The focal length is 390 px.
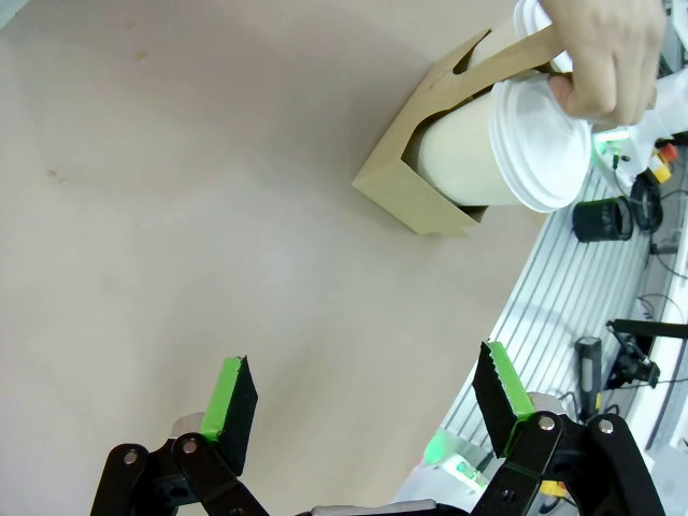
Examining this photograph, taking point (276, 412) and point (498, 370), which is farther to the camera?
point (276, 412)

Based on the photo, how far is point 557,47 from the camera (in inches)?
6.49

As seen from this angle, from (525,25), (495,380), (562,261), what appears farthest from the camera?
(562,261)

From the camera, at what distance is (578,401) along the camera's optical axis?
0.661m

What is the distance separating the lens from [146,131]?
0.934 feet

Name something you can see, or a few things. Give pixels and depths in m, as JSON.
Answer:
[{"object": "carrier", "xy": [415, 191], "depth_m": 0.288}]

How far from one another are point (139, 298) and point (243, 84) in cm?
20.3

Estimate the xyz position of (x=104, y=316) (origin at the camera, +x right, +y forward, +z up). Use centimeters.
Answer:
(-19.3, 27.2, -4.3)

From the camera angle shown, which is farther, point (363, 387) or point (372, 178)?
point (363, 387)

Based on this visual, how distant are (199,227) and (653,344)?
34.41 inches

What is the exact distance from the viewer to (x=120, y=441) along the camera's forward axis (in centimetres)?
27.1

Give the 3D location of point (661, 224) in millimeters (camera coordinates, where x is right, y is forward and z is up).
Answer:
(827, 769, 103)

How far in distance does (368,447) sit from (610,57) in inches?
14.33

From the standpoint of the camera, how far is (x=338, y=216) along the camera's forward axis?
341 millimetres

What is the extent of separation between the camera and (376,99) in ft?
1.168

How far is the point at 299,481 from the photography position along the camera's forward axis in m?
0.323

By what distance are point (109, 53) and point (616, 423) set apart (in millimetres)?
415

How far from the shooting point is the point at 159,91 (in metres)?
0.288
